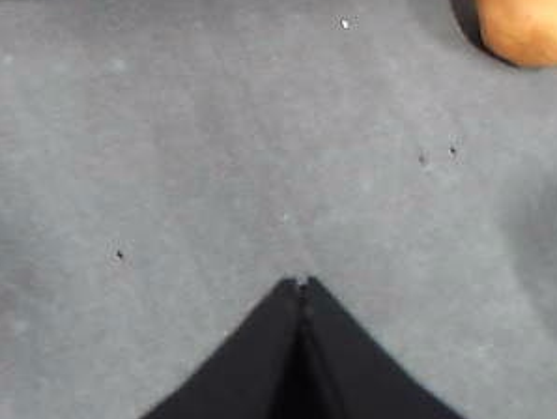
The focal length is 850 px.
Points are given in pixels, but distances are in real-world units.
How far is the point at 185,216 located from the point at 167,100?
0.066 m

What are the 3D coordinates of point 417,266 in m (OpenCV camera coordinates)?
(0.076, 0.031, 0.466)

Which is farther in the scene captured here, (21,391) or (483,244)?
(483,244)

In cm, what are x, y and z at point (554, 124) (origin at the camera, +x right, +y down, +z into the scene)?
(18.1, -5.6, 55.2)

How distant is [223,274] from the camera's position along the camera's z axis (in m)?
0.421

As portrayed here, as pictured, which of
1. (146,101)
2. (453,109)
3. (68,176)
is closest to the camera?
(68,176)

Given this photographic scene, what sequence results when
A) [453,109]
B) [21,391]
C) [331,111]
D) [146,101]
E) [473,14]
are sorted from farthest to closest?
[473,14], [453,109], [331,111], [146,101], [21,391]

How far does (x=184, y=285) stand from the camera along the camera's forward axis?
1.350ft

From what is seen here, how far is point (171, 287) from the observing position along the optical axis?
40.9 centimetres

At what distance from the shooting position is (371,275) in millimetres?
453

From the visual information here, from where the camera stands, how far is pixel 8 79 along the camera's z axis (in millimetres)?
418

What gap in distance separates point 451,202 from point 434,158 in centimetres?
2.9

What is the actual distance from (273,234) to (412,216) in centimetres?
8.7

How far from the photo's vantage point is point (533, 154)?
534mm

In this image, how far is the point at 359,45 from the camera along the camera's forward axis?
0.514 metres

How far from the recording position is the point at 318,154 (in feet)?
1.543

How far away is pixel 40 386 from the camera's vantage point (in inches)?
14.58

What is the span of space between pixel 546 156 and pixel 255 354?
1.539 feet

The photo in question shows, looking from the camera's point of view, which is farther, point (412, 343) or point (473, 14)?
point (473, 14)

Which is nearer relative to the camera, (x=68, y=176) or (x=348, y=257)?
(x=68, y=176)

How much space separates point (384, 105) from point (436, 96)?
4.1 cm

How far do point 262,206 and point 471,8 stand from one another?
229 mm

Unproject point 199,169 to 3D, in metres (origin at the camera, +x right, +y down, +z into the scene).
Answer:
(-0.041, -0.021, 0.438)
